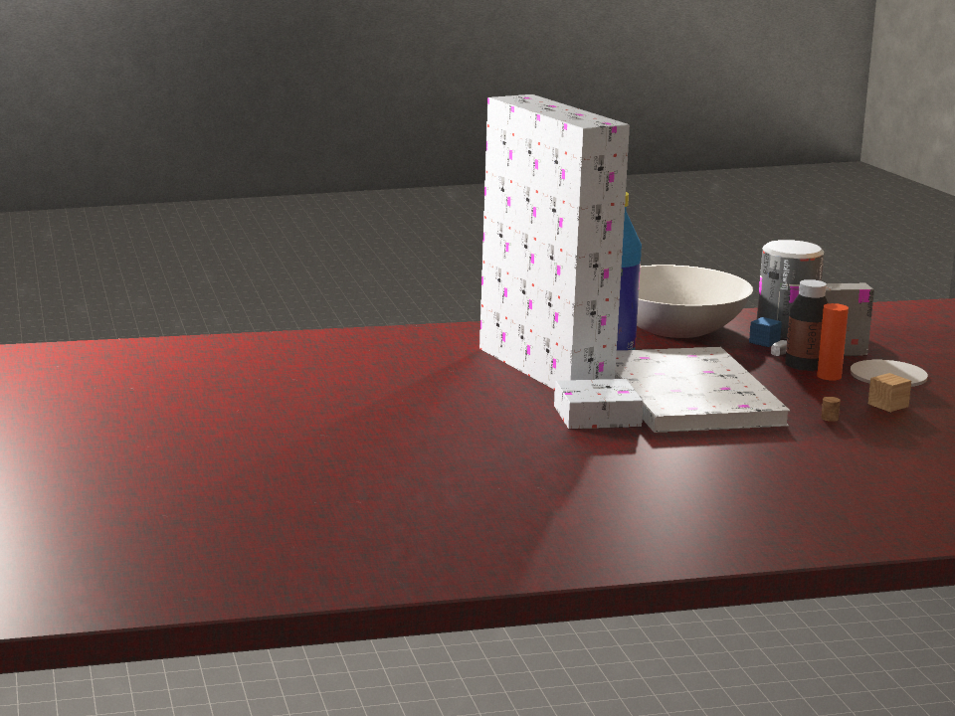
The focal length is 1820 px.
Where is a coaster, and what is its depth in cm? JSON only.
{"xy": [886, 367], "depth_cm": 211.8}
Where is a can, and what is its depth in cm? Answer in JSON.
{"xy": [786, 276], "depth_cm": 218.8}
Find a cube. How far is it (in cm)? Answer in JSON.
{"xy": [765, 331], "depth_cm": 218.6}
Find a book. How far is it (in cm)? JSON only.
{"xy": [697, 390], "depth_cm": 197.7}
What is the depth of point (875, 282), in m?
4.876
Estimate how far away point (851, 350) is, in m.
2.165
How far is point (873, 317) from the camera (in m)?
2.323
